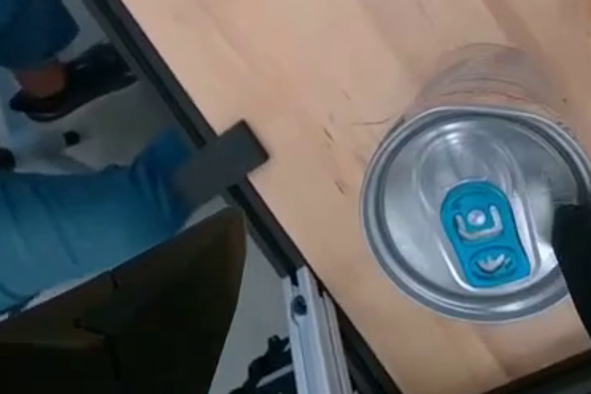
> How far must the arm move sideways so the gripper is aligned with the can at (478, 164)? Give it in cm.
Right 1.5 cm.
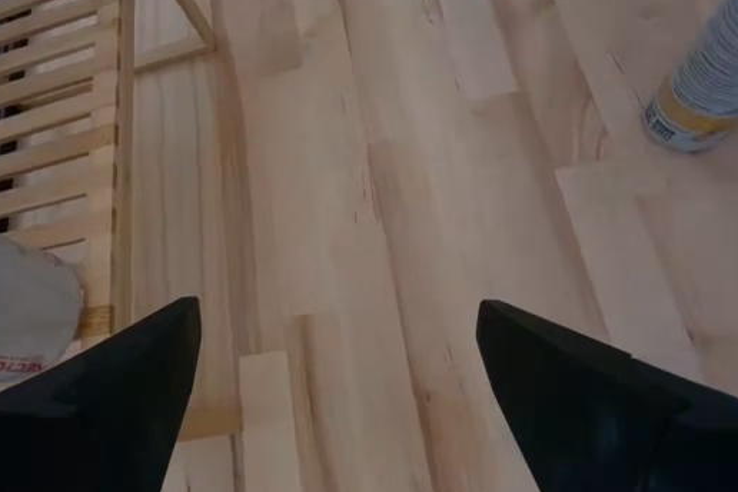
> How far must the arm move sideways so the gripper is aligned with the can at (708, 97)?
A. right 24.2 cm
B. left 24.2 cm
A
